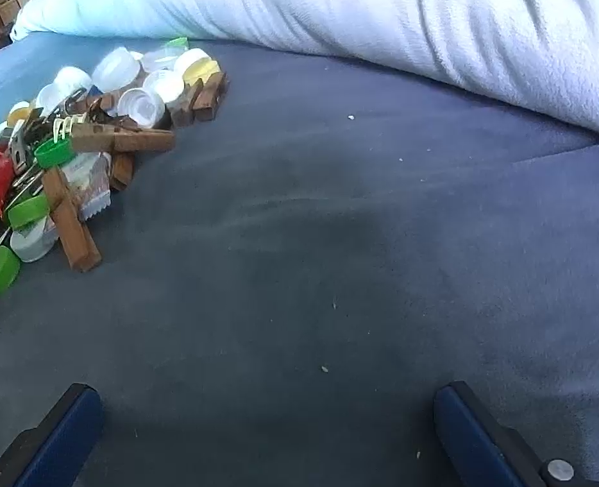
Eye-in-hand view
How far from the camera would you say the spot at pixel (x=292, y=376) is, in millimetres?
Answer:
~111 mm
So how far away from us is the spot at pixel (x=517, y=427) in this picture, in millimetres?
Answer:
~89 mm
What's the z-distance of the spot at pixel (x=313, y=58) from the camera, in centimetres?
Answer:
~27.0 cm
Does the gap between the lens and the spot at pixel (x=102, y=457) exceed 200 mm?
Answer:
No
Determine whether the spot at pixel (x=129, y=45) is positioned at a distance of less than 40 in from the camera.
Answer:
Yes
